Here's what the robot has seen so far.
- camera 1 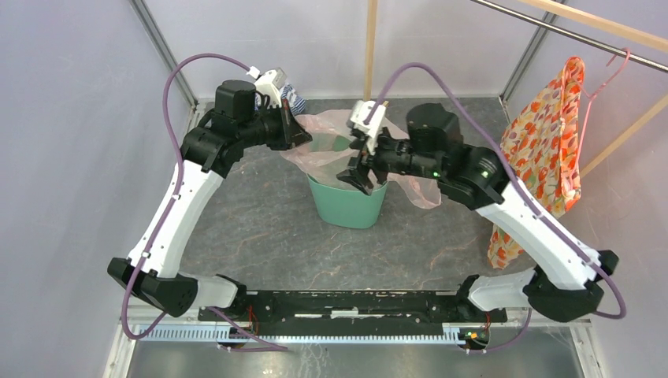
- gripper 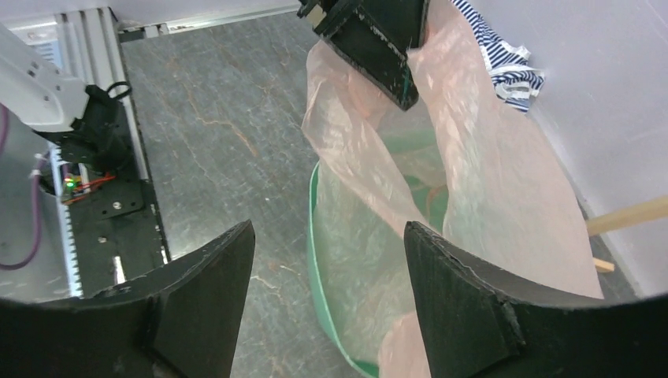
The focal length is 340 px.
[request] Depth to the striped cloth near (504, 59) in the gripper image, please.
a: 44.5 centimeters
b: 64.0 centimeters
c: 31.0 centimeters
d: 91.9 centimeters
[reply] b
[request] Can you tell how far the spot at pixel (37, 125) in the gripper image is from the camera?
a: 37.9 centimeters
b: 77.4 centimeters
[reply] a
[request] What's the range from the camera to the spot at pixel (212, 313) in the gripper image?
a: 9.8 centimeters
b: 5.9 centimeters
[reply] a
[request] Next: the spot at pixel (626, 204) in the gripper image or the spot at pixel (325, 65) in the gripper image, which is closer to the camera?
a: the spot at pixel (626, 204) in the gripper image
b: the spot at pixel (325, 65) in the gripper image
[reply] b
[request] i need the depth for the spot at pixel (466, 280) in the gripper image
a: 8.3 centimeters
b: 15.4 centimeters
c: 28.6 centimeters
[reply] a
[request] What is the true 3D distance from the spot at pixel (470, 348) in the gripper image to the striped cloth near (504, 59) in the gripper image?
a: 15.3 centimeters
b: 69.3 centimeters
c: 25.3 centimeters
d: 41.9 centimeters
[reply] b
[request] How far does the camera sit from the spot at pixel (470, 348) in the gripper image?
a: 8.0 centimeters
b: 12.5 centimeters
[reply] a
